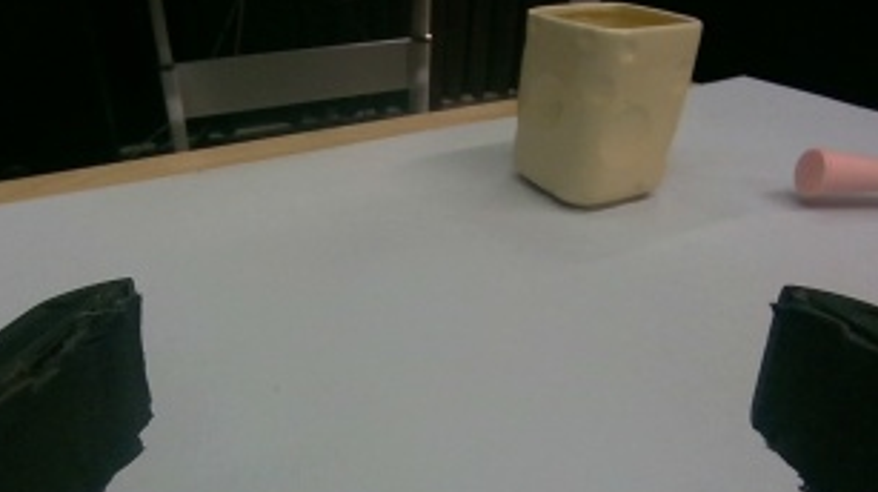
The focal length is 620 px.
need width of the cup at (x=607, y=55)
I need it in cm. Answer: 10.0 cm
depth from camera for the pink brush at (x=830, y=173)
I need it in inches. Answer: 15.4 in
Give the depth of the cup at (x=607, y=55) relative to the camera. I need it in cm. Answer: 34.4 cm
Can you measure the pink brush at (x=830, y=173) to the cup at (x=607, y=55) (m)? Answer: 0.174 m
